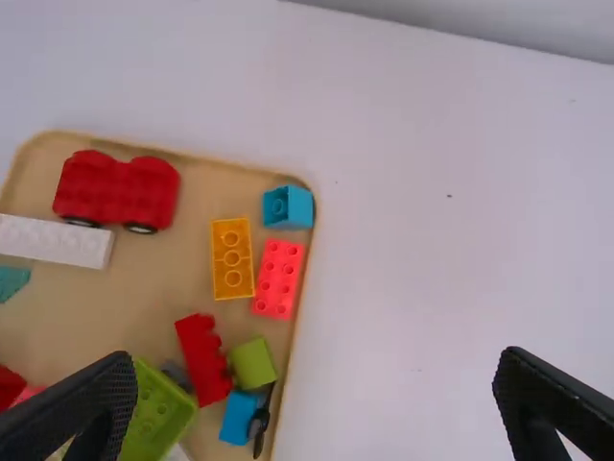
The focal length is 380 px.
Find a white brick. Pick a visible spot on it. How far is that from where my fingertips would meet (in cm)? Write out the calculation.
Where the fingertips would meet: at (317, 370), depth ≈ 9.5 cm
White brick: at (55, 242), depth ≈ 30.5 cm
Ahead = object depth − fingertip depth = 30.5 − 9.5 = 21.0 cm
Right of the fingertips ≈ -21.5 cm
Down from the fingertips ≈ -2.8 cm
Total distance = √(ahead² + right² + down²) = √(21.0² + (-21.5)² + (-2.8)²) = 30.2 cm
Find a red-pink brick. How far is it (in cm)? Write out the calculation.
Location: (278, 279)
Edges: (270, 317), (286, 240)
Apparent span = √((286 − 270)² + (317 − 240)²) = 79 px
True span ≈ 6.5 cm
Depth = focal length × true span / apparent span = 380 × 6.5 / 79 = 31.3 cm
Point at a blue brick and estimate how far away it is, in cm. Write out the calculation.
Location: (288, 208)
Edges: (262, 206), (314, 206)
Apparent span = 314 − 262 = 52 px
True span ≈ 4.5 cm
Depth = focal length × true span / apparent span = 380 × 4.5 / 52 = 32.9 cm
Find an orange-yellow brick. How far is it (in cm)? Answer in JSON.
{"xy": [231, 258], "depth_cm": 30.1}
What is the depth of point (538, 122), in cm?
37.4
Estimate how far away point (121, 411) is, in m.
0.088
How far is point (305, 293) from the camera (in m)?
0.320
